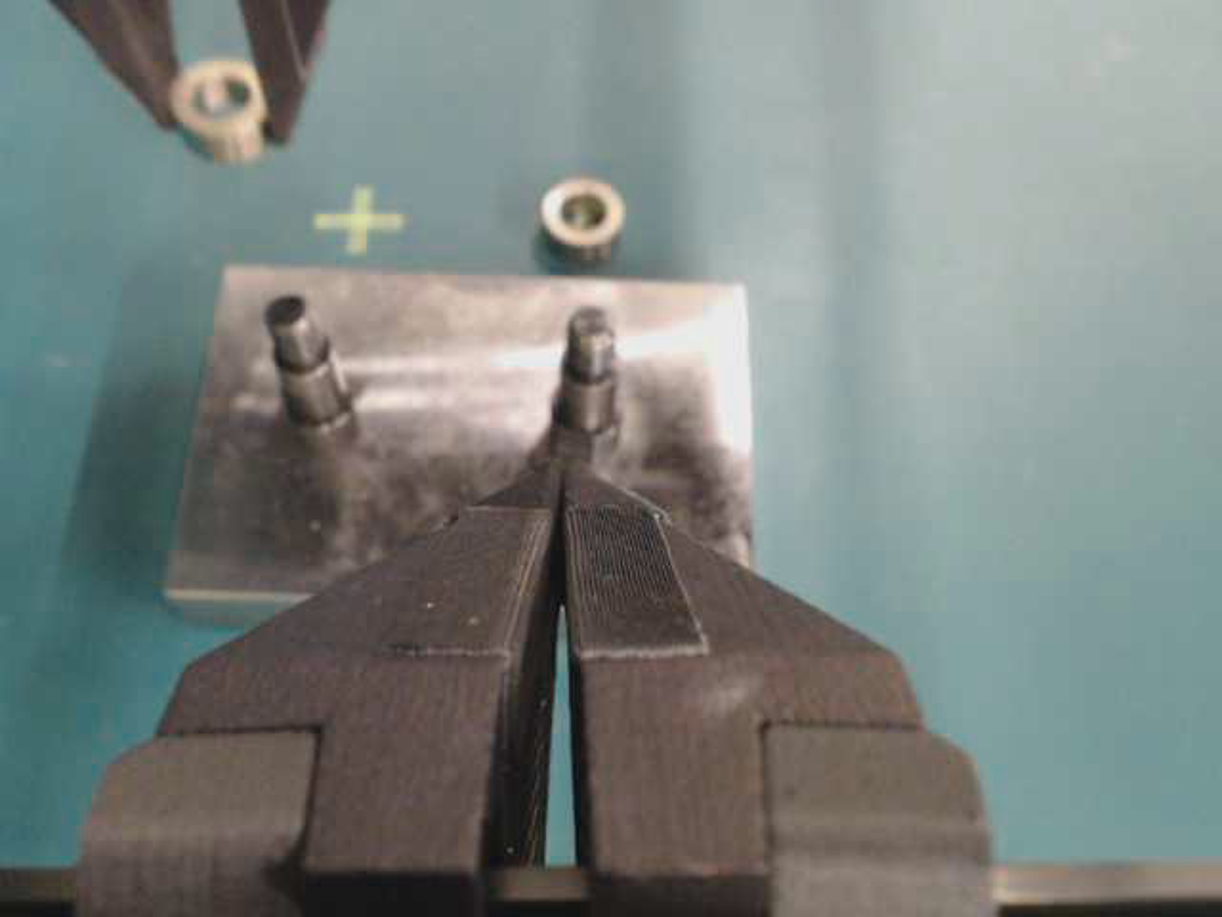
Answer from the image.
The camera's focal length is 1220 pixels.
> The small metal washer seen at (583,209) — how wide is it in reality, in centimeters? Answer in a sentence.
The real width of the small metal washer seen at (583,209) is roughly 2.7 cm.
> Estimate depth: the shiny scratched plate. [centimeters] Answer in a sentence.
By my estimate, the shiny scratched plate is 33.6 cm from the camera.
